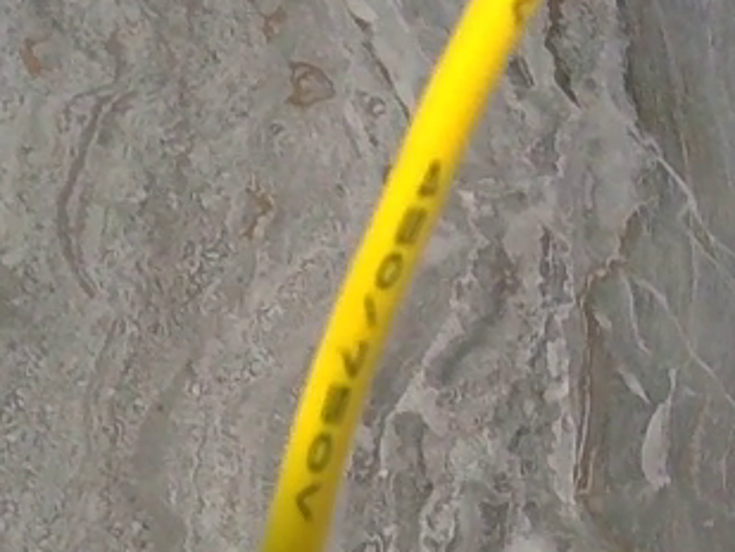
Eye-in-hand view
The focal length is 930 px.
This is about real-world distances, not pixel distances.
distance from the point at <683, 424> to the point at <258, 312>? Round it.
16 cm
I'd like the distance from the camera to the point at <453, 343>. Round it.
26 cm
please estimate depth for the point at <481, 367>
Round it.
26 cm
What depth would a depth sensor at the camera report for the point at <258, 312>? Round it.
22 cm
Now find how far the point at <526, 53> is from the point at <641, 108>. Round it.
6 cm
How far from the camera would you say the point at <284, 215> is? Round it.
23 cm
How far does the point at <526, 53> lie from the point of view of this shot? Round it.
31 cm
Let me know whether the point at <683, 424> is farther from the camera than 13 cm. Reply YES or NO.
YES
